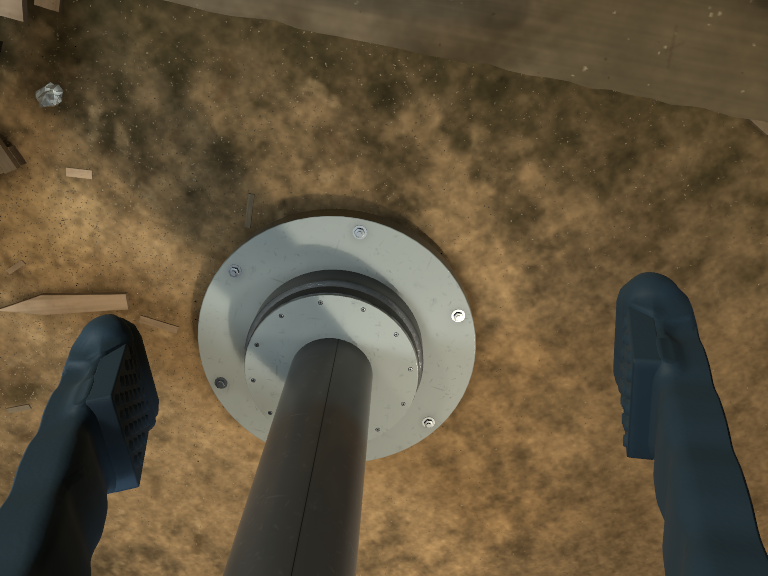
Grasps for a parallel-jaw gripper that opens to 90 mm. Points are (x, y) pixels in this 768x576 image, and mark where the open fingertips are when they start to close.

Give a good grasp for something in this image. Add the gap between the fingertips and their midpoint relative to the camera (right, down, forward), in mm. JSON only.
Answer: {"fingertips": [[28, 97], [73, 90]], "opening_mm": 82, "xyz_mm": [-577, -336, 1111]}

